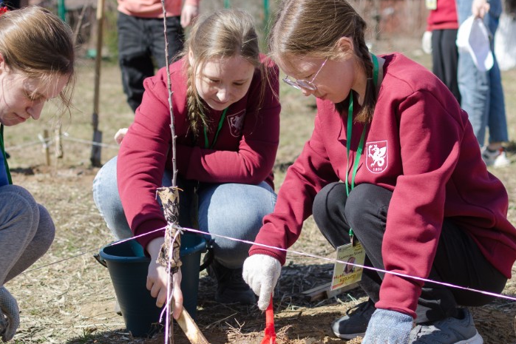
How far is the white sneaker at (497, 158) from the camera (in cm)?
541.0
